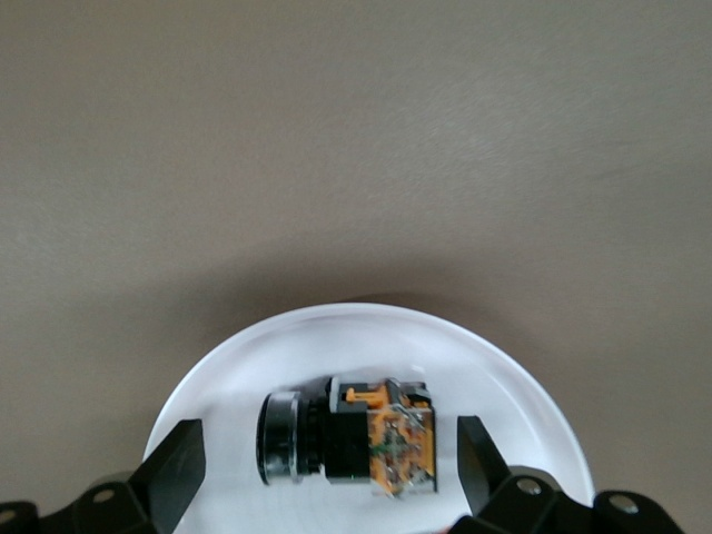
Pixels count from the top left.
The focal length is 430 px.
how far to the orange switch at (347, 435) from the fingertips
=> 9 mm.
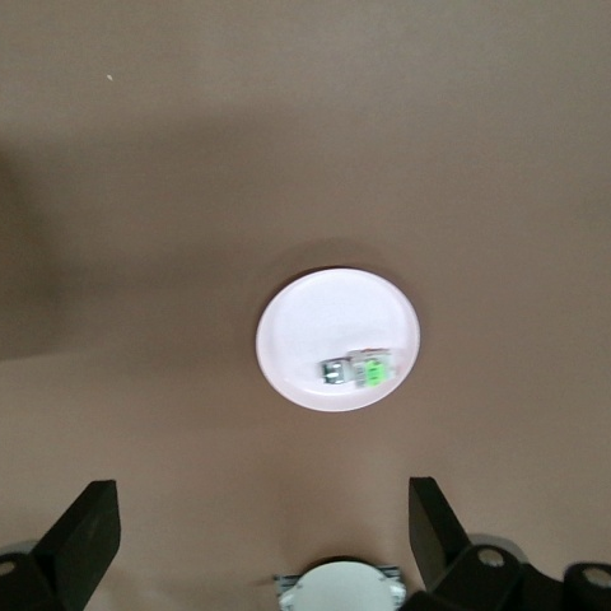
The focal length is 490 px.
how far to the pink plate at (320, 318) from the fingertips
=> 403 mm.
